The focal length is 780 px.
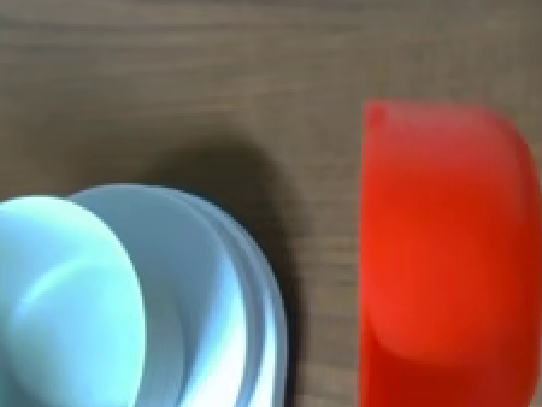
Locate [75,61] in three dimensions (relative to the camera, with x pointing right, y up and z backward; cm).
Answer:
(-10.3, 7.5, -44.1)

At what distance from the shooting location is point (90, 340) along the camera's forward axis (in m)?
0.336

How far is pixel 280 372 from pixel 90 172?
160mm

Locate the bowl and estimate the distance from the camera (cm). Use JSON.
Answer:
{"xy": [27, 352], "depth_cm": 34.9}

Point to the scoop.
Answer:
(446, 282)

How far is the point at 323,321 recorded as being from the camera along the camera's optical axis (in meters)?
0.335

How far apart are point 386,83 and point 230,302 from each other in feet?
0.402

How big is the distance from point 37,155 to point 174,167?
0.088 m

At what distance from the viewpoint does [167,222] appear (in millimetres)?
337

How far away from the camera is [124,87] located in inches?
16.57

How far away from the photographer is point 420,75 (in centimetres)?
34.7

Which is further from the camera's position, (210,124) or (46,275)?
(210,124)

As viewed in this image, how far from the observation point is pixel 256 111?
38.0 centimetres

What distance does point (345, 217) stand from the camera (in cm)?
34.4

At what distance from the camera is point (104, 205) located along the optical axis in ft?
1.157

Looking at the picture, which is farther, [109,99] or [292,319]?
[109,99]

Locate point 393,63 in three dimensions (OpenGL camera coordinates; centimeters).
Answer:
(5.6, 6.3, -35.4)

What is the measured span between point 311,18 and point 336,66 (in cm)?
3.0

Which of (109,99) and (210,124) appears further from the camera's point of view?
(109,99)
